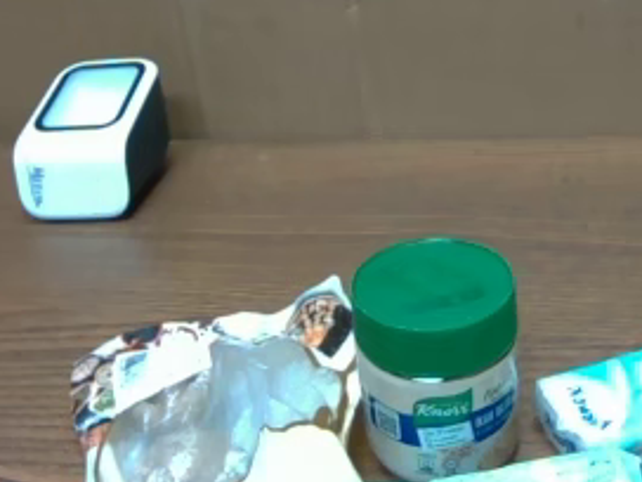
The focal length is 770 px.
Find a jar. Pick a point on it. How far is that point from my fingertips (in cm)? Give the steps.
Where the fingertips would meet: at (352, 450), depth ≈ 9.5 cm
Jar: at (433, 289), depth ≈ 29.8 cm
Forward = object depth − fingertip depth = 29.8 − 9.5 = 20.3 cm
Right of the fingertips ≈ 3.1 cm
Down from the fingertips ≈ 1.2 cm
Distance = √(forward² + right² + down²) = √(20.3² + 3.1² + 1.2²) = 20.6 cm
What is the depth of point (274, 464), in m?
0.277
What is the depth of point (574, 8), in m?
0.576
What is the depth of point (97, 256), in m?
0.526
